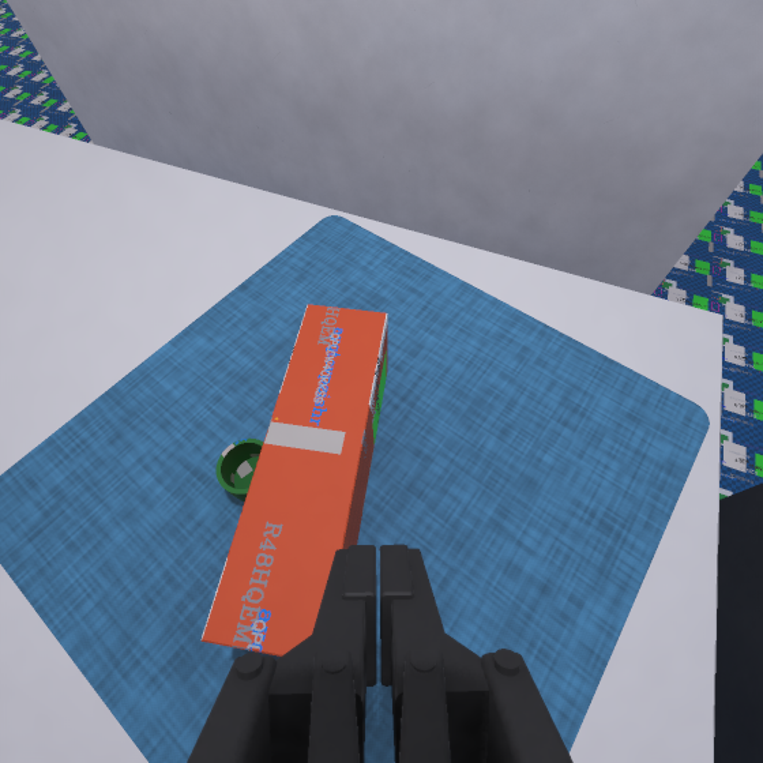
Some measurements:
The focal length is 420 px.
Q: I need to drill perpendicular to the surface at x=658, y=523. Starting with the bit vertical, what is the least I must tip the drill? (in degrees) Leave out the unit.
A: 0
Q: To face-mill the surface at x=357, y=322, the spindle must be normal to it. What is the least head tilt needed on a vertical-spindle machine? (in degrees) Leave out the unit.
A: 0
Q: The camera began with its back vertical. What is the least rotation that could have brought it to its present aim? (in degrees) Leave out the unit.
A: 60
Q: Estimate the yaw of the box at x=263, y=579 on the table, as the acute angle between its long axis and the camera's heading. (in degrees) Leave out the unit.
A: 10
